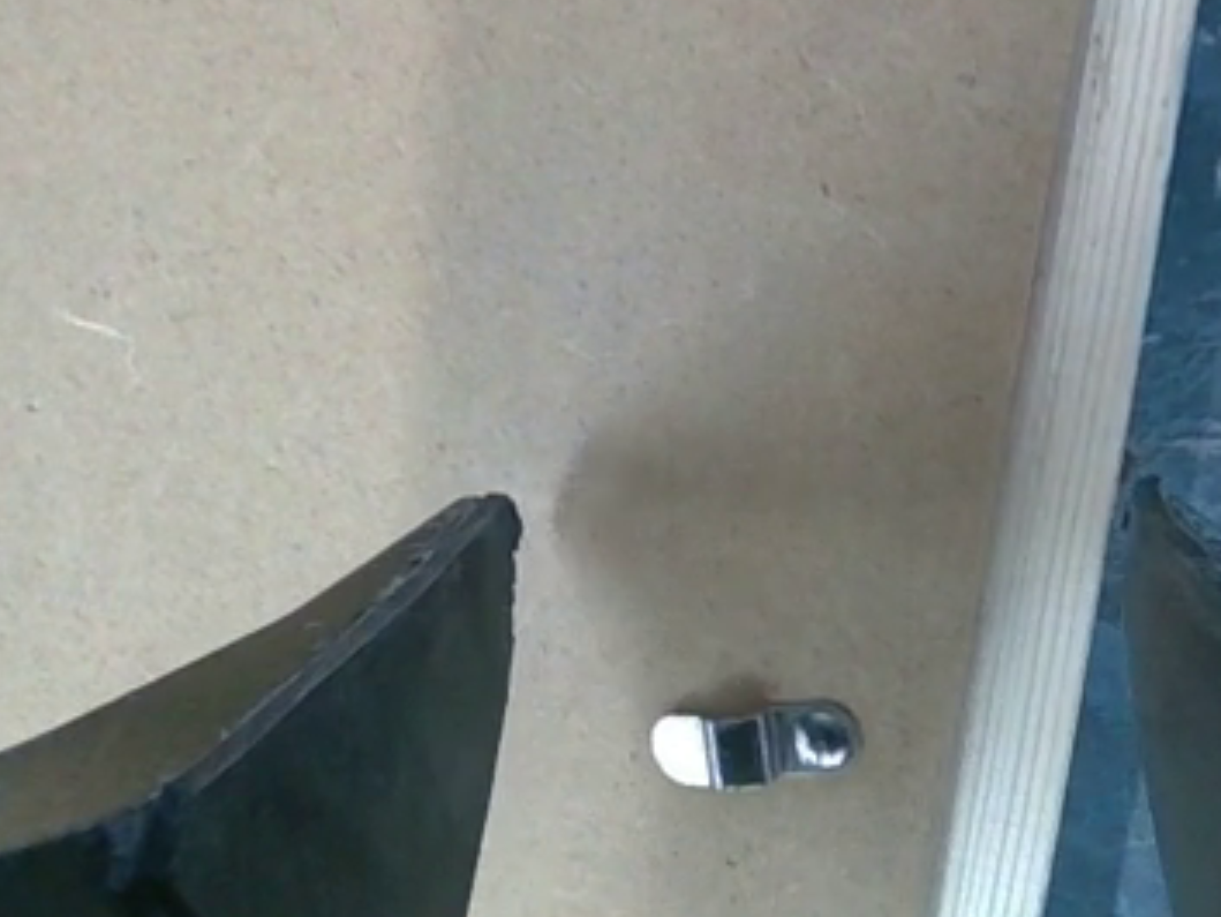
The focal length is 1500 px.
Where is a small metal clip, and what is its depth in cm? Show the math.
Location: (721, 752)
Opposite edges: (656, 757), (855, 738)
Size in pixels = √((855 − 656)² + (757 − 738)²) = 200 px
Real size ≈ 2.3 cm
Depth = focal length × real size ÷ size in pixels = 1500 × 2.3 ÷ 200 = 17.2 cm
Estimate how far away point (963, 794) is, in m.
0.17
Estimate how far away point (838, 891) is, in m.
0.17
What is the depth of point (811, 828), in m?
0.17
